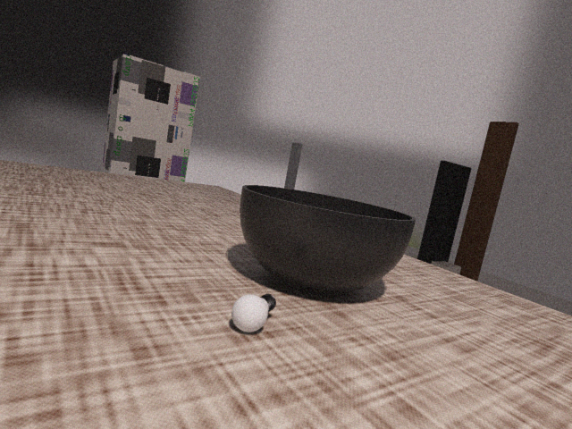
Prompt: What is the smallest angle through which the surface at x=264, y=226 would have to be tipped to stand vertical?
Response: 10 deg.

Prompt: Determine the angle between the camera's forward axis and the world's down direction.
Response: 82 deg.

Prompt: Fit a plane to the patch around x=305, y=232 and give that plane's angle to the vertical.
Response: 5 deg.

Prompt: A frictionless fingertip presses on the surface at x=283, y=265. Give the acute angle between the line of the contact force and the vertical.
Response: 54 deg.

